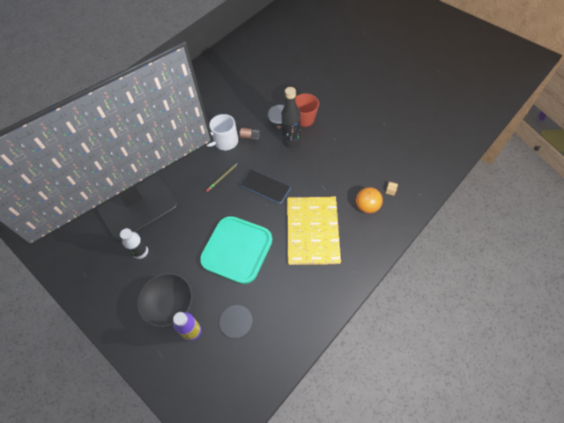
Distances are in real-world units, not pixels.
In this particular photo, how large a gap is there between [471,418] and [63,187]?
1646 millimetres

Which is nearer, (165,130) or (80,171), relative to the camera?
(80,171)

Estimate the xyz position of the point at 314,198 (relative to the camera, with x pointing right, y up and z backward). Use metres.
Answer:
(0.100, 0.040, -1.297)

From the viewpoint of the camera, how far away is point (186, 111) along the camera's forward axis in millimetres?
1154

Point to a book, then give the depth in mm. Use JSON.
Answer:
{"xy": [313, 231], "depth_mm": 1242}

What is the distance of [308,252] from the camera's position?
121.0 cm

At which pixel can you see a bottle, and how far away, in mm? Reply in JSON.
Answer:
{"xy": [187, 326], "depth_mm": 1026}

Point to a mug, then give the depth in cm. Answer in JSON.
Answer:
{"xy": [223, 126], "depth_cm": 142.8}

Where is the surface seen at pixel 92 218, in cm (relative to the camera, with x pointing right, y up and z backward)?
(-58.7, -2.3, -130.2)

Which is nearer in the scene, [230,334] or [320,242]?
[230,334]

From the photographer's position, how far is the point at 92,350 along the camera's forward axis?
70.60 inches

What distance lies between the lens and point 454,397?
1655 millimetres

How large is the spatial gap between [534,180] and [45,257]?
7.207 ft

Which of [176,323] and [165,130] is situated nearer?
[176,323]

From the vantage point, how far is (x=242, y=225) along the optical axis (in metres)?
1.27

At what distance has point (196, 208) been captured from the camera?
4.291ft

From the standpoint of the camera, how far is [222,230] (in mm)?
1263

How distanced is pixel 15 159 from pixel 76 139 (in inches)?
5.27

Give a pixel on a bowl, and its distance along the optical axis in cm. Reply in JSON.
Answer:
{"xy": [164, 299], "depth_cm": 116.3}

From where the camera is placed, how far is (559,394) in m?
1.65

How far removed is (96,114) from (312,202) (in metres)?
0.64
